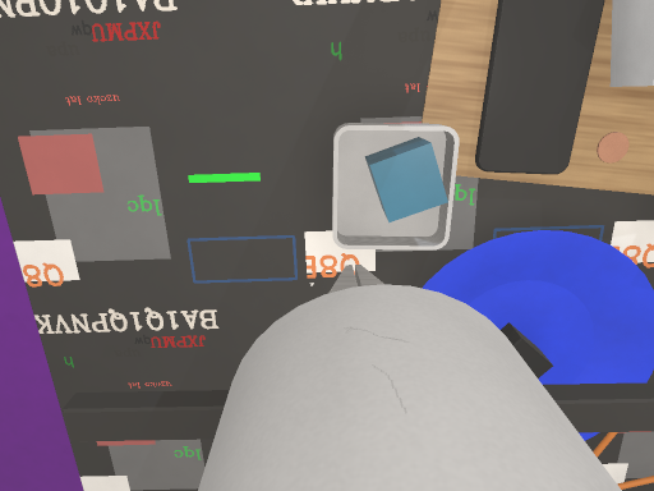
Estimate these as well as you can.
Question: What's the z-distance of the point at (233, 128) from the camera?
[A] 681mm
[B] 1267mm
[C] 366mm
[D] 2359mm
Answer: C

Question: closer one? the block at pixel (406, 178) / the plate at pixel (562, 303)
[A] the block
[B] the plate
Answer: A

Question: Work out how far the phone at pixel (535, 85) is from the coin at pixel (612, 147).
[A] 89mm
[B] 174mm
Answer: A

